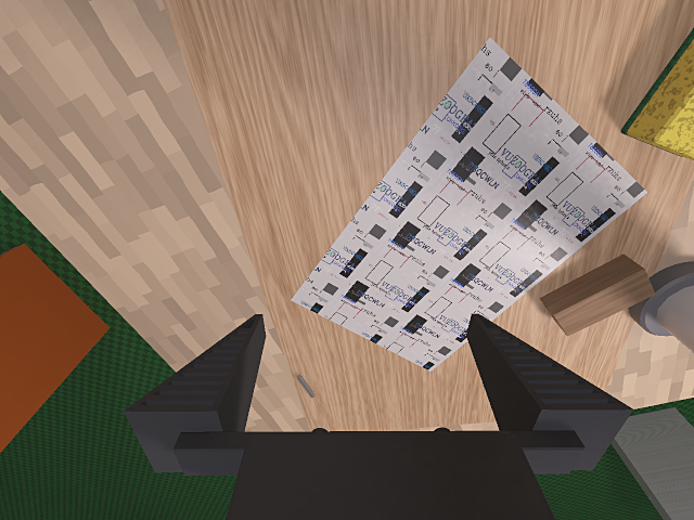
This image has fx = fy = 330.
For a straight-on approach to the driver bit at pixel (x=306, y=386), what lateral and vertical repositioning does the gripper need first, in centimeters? left by 6.2 centimeters, down by 26.2 centimeters
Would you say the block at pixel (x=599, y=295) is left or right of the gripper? right
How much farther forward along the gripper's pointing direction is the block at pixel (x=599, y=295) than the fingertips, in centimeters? about 15.2 centimeters
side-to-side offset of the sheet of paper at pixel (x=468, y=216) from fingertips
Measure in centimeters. right by 10.9 centimeters
